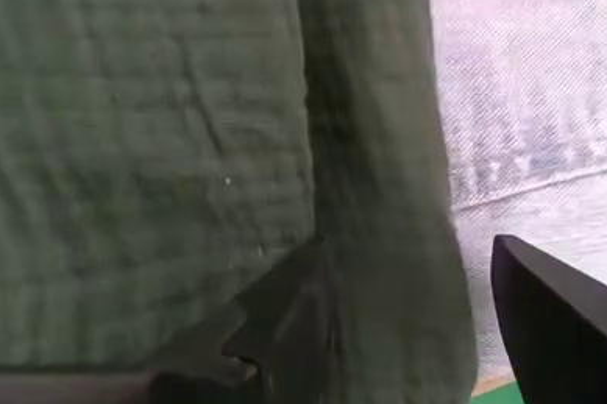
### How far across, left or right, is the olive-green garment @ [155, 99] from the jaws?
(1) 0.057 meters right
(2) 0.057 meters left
(2)

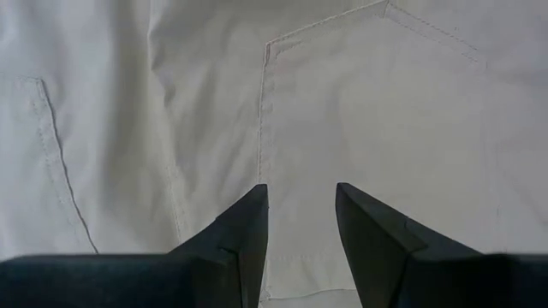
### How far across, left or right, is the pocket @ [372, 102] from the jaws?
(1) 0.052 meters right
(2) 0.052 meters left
(1)

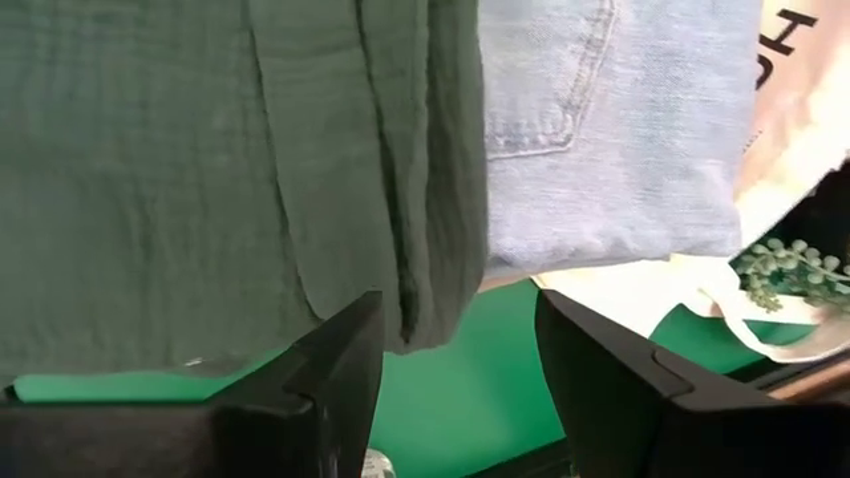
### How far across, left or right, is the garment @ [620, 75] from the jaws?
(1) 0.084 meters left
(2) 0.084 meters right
(2)

